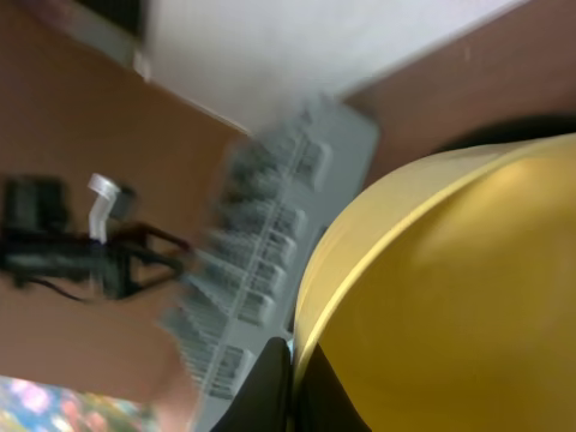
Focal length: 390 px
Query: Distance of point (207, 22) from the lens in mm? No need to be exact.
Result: About 680 millimeters from the camera.
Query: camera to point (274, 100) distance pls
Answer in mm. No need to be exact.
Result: I'd estimate 887 millimeters.
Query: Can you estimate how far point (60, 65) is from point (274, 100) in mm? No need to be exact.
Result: roughly 559 millimeters
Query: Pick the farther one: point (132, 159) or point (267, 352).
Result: Point (132, 159) is deeper.
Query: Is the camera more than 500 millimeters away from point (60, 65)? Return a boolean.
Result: true
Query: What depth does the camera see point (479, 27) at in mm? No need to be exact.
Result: The depth is 441 millimeters.
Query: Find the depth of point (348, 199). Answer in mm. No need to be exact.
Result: About 530 millimeters.
